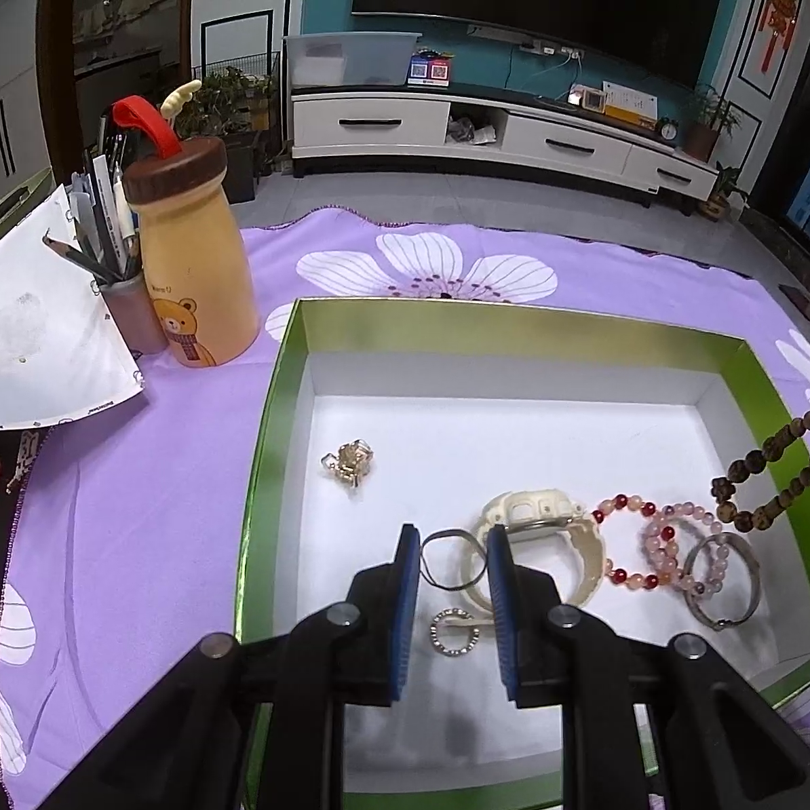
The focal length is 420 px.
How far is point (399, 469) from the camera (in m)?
0.218
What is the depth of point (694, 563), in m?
0.203
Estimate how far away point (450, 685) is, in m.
0.158
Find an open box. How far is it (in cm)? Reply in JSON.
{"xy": [763, 393], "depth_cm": 20.9}
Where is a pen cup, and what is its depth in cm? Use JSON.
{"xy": [129, 306], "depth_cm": 20.1}
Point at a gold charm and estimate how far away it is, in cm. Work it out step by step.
Pixel: (348, 463)
Endpoints: (336, 477), (362, 441)
Size in the image = √((362 - 336)² + (477 - 441)²) = 44 px
True size ≈ 2.3 cm
Depth = focal length · true size / size in the image = 420 · 2.3 / 44 = 22.0 cm
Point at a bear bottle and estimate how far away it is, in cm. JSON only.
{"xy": [194, 272], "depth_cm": 19.1}
